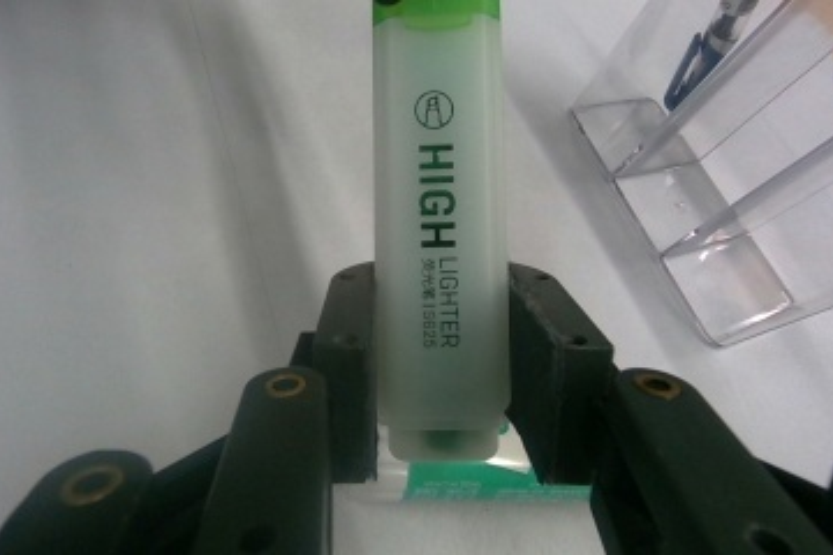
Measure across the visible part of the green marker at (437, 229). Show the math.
Actual span ≈ 2.3 cm
Opposite edges: (375, 230), (502, 229)
Apparent span = √((502 - 375)² + (230 - 229)²) = 127 px
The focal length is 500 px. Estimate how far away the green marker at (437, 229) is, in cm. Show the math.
Distance from the camera = focal length × actual span / apparent span = 500 × 2.3 / 127 = 9.1 cm
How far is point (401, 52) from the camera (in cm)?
8.8
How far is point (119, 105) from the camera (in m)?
0.185
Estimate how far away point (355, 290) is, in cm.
9.0
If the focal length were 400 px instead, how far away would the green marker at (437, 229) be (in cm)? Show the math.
Distance from the camera = focal length × actual span / apparent span = 400 × 2.3 / 127 = 7.2 cm
